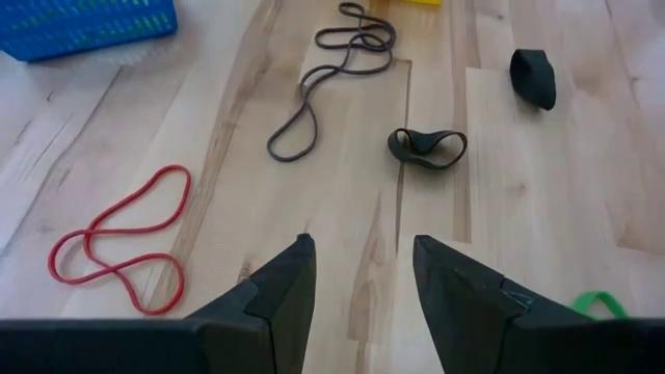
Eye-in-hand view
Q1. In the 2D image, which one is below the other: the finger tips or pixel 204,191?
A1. the finger tips

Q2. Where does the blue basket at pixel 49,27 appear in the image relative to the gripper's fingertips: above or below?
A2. above

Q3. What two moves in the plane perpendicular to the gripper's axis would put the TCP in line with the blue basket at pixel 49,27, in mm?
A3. 223 left and 84 up

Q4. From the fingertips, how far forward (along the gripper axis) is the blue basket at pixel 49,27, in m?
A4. 0.176

